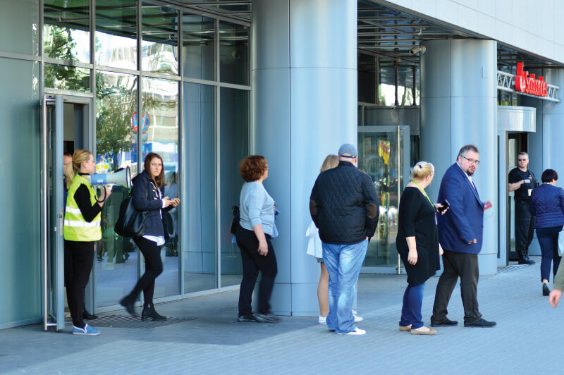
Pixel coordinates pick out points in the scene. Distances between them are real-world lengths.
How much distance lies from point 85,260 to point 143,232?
0.99m

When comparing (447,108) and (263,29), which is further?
(447,108)

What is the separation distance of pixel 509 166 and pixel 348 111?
43.7 ft

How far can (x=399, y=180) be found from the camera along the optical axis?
2108 cm

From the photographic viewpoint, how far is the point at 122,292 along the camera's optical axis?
1560 centimetres

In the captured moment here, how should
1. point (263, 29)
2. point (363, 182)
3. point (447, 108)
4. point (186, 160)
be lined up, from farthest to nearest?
point (447, 108)
point (186, 160)
point (263, 29)
point (363, 182)

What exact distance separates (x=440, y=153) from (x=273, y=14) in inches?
298

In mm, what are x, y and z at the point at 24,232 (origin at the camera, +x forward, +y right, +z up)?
(13548, -2642, -459)

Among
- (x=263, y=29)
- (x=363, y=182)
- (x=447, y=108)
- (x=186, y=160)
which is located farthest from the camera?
(x=447, y=108)

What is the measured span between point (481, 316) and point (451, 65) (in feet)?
28.0

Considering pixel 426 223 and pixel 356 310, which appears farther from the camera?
pixel 356 310

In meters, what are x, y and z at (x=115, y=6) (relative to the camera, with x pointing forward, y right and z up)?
(15.33, -1.93, 2.10)

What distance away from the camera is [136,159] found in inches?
623

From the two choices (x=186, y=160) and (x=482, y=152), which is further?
(x=482, y=152)

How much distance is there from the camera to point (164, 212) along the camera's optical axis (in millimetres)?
14256

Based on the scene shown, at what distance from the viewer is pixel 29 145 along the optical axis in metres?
13.6

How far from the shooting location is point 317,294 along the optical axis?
13.9 meters

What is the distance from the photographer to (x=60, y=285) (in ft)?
41.6

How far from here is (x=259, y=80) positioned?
14.6 metres

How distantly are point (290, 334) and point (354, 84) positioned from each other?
11.3ft

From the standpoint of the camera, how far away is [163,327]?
1342 centimetres

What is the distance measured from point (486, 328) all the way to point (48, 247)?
446 cm

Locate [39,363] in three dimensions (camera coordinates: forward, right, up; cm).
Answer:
(1061, -195, -141)
